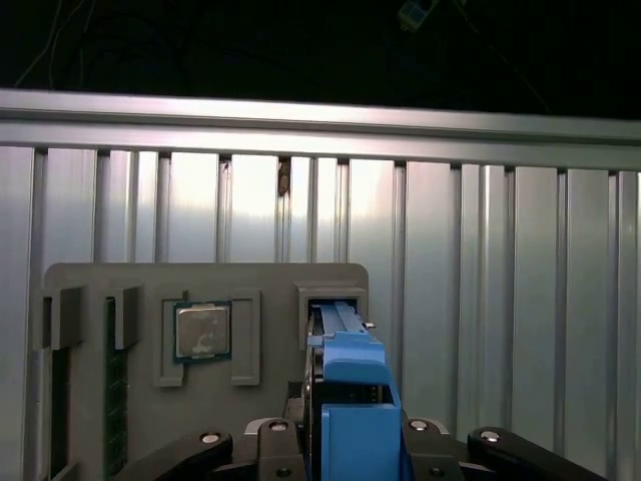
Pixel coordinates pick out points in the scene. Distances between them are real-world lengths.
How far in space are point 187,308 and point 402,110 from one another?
19.5cm

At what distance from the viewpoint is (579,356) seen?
285 millimetres

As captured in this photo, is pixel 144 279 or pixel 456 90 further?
pixel 456 90

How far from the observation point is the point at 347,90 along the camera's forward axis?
1057mm

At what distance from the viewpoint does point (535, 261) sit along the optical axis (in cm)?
28.4

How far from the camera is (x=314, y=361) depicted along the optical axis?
13.3cm

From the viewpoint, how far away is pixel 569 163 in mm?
285

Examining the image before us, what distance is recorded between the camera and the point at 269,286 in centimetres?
25.8

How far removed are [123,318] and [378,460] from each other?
0.182 m

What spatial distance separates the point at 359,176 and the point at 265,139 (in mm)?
68

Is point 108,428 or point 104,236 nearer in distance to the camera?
point 108,428

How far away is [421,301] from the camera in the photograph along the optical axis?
27.6 cm

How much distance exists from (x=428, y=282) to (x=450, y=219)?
47mm

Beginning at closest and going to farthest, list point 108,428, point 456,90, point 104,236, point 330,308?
1. point 330,308
2. point 108,428
3. point 104,236
4. point 456,90

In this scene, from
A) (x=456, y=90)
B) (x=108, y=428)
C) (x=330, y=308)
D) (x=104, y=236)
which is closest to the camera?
(x=330, y=308)

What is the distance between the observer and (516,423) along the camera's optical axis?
280 mm

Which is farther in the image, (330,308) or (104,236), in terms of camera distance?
(104,236)

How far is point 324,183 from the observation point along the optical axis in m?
0.272

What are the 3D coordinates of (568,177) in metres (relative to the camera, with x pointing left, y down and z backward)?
(-0.181, -0.050, -0.286)

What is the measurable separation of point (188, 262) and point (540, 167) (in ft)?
0.843

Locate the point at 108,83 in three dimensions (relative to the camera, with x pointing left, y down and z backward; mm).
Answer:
(545, -418, -1009)

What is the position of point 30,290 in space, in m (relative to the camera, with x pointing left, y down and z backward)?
(0.190, 0.029, -0.256)

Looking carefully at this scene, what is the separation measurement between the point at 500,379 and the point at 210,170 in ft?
0.817
